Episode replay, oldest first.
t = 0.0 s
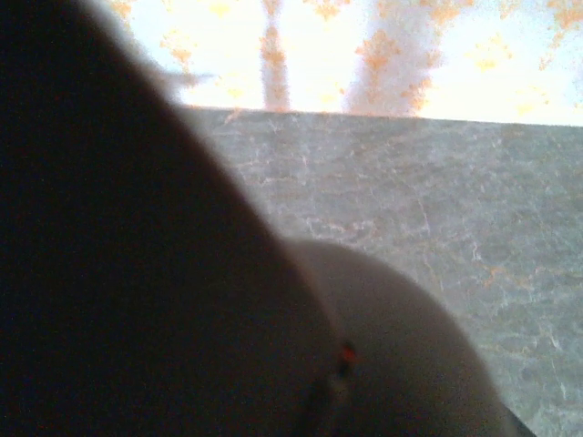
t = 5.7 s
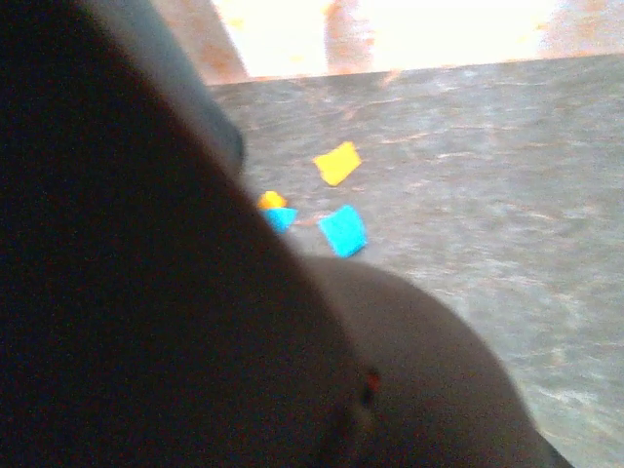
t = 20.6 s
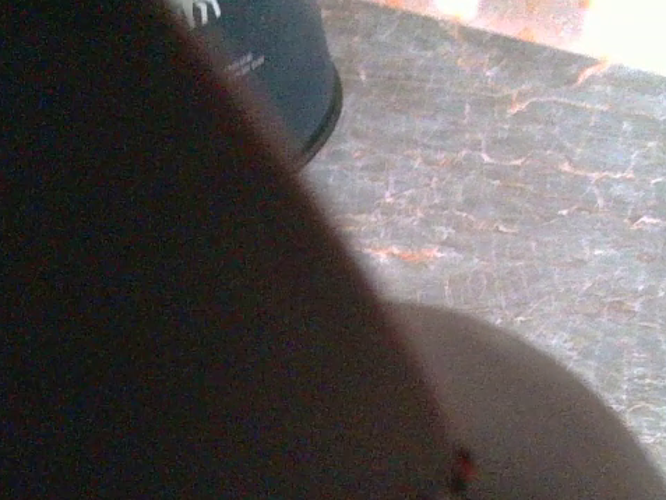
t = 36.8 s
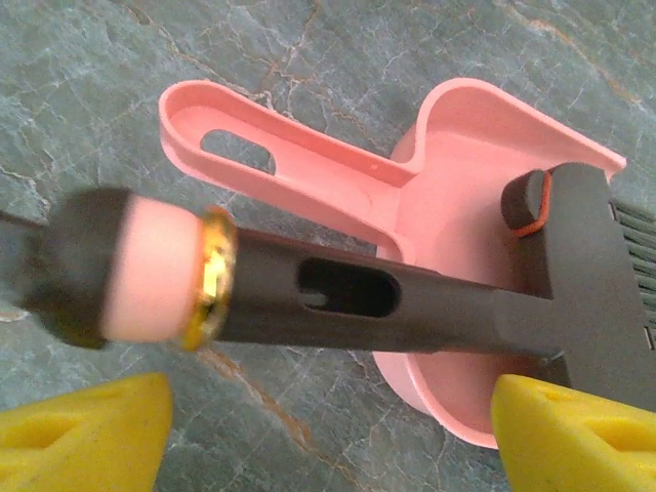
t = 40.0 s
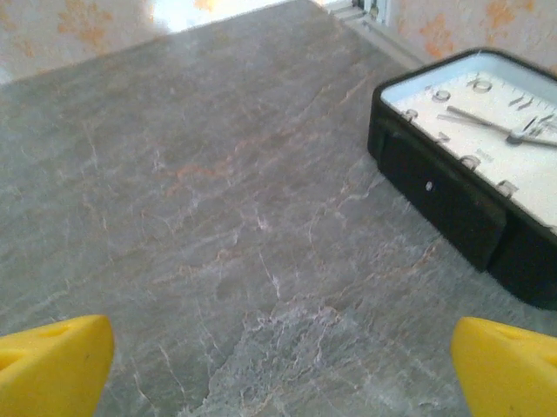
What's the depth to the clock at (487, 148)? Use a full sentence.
Along the camera's viewing axis, the clock at (487, 148) is 17.1 cm out.
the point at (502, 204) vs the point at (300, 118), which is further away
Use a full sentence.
Of the point at (502, 204) and the point at (300, 118), the one with the larger depth is the point at (300, 118).
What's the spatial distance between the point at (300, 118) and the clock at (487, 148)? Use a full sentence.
The distance separating the point at (300, 118) and the clock at (487, 148) is roughly 13.6 cm.
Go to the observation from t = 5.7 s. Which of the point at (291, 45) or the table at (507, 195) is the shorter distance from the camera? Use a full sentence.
Checking the point at (291, 45) against the table at (507, 195), the one with less depth is the table at (507, 195).
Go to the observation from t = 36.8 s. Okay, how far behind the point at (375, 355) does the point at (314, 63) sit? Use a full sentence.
The depth of the point at (314, 63) exceeds that of the point at (375, 355) by 3.5 cm.
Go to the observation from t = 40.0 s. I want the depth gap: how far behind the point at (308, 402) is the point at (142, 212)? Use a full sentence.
Seen from the camera, the point at (142, 212) lies further off than the point at (308, 402) by about 8.4 cm.
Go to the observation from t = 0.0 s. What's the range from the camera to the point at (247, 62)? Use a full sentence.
Measured from the camera, the point at (247, 62) is 51.8 cm away.
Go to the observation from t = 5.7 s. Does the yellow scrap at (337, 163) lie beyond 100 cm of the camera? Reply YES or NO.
NO
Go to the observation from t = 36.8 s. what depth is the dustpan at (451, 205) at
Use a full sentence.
The dustpan at (451, 205) is at a depth of 17.4 cm.
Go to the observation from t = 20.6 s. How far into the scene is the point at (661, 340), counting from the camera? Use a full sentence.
The camera is separated from the point at (661, 340) by 29.9 cm.
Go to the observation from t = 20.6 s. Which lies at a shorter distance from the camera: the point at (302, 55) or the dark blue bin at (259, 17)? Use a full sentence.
Of the two, the point at (302, 55) and the dark blue bin at (259, 17), the one nearest the camera is the dark blue bin at (259, 17).
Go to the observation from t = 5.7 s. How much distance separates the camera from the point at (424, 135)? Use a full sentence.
The point at (424, 135) appears at a camera distance of 42.9 cm.
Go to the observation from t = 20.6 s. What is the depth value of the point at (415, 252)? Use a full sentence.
In camera coordinates, the point at (415, 252) has a depth of 36.6 cm.
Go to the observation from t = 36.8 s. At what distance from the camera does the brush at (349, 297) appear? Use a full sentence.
The distance between the lens and the brush at (349, 297) is 9.0 cm.
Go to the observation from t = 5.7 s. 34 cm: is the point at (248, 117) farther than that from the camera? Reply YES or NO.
YES
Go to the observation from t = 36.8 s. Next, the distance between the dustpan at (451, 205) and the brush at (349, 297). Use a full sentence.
The dustpan at (451, 205) and the brush at (349, 297) are 10.1 cm apart.
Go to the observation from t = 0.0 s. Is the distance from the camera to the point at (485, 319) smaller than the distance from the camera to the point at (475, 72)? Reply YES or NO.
YES
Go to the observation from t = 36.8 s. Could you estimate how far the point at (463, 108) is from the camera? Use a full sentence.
Seen from the camera, the point at (463, 108) lies at a depth of 17.2 cm.
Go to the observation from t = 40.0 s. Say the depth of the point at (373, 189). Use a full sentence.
The point at (373, 189) has a depth from the camera of 20.8 cm.
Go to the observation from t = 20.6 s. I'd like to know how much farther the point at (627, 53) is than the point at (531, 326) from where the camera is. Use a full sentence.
The camera's distance to the point at (627, 53) is greater than its distance to the point at (531, 326) by 11.8 cm.
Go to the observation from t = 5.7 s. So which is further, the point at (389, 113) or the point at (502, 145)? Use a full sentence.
As for the point at (389, 113) and the point at (502, 145), the farther away is the point at (389, 113).
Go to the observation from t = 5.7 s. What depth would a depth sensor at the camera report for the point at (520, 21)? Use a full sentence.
Relative to the camera, the point at (520, 21) sits at a depth of 41.7 cm.
